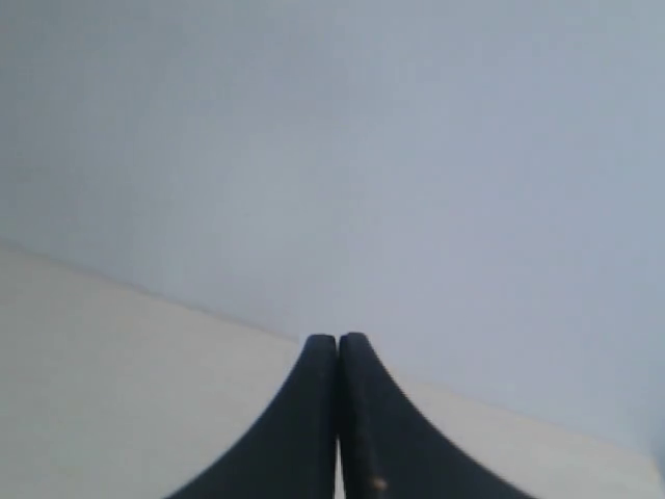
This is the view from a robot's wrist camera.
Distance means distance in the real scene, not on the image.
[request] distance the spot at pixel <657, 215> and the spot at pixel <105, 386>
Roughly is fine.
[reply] about 67 cm
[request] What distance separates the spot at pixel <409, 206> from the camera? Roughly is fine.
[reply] about 63 cm
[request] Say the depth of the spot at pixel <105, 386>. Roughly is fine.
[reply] about 61 cm
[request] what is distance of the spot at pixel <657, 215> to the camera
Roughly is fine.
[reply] about 58 cm
